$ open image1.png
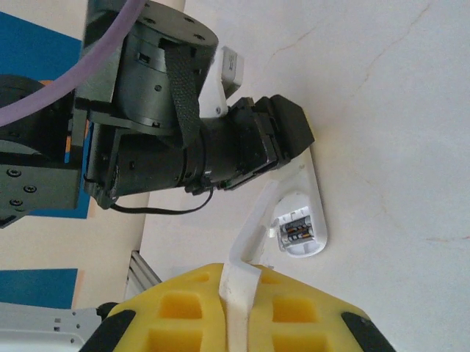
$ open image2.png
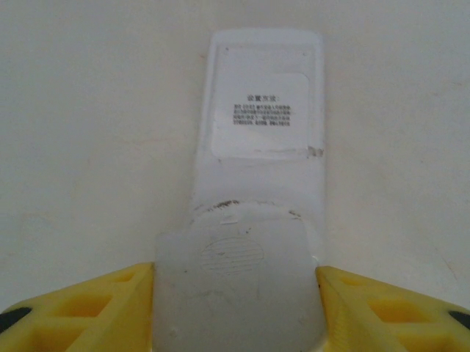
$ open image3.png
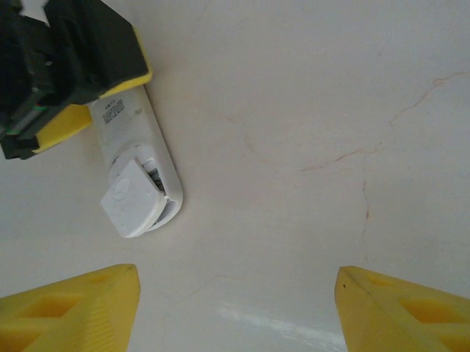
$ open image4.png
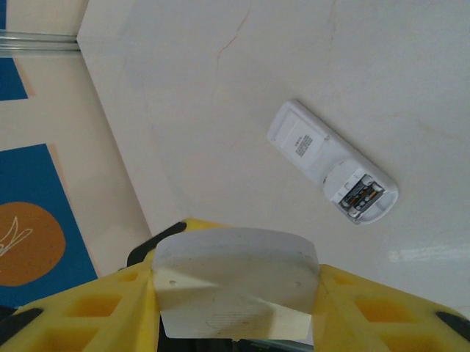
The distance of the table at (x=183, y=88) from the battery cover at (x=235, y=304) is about 15.7in.
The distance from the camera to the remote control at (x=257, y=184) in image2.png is 4.5in.
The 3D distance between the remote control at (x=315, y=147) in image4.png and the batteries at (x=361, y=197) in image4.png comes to 2.5in.
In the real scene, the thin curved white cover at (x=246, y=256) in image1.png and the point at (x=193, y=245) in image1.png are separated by 17.1in, point to point.
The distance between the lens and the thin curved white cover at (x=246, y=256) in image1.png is 3.1in.
